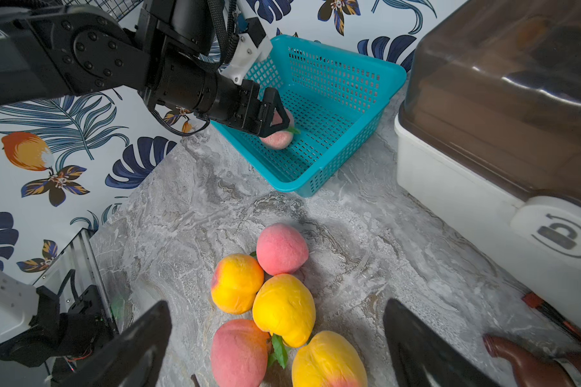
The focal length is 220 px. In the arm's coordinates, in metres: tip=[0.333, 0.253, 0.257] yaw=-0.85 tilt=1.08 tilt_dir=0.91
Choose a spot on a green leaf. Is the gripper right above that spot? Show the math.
Green leaf: at (277, 340)
Going straight down, the gripper lands at: (336, 332)
Gap right in the image ≈ -0.070 m
Gap up in the image ≈ -0.008 m
Image right, in the arm's axes = (cos(yaw), sin(yaw)) = (cos(-0.85), sin(-0.85)) = (0.660, -0.751)
Image up, in the arm's axes = (-sin(yaw), cos(yaw)) = (0.751, 0.660)
Move = gap right × image right + gap up × image up = -0.070 × (0.660, -0.751) + (-0.008) × (0.751, 0.660) = (-0.052, 0.047) m
Goal = tip + move = (0.333, 0.253) + (-0.052, 0.047) = (0.281, 0.300) m
Distance to move = √((-0.052)² + 0.047²) = 0.070 m
Lined up (within 0.02 m)? 0.070 ≥ 0.02, so no
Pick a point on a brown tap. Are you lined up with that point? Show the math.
Brown tap: at (535, 372)
Going straight down, the gripper lands at: (336, 332)
Gap right in the image ≈ 0.178 m
Gap up in the image ≈ -0.029 m
Image right, in the arm's axes = (cos(yaw), sin(yaw)) = (cos(-0.85), sin(-0.85)) = (0.660, -0.751)
Image up, in the arm's axes = (-sin(yaw), cos(yaw)) = (0.751, 0.660)
Move = gap right × image right + gap up × image up = 0.178 × (0.660, -0.751) + (-0.029) × (0.751, 0.660) = (0.096, -0.153) m
Goal = tip + move = (0.333, 0.253) + (0.096, -0.153) = (0.429, 0.100) m
Distance to move = √(0.096² + (-0.153)²) = 0.181 m
Lined up (within 0.02 m)? 0.181 ≥ 0.02, so no
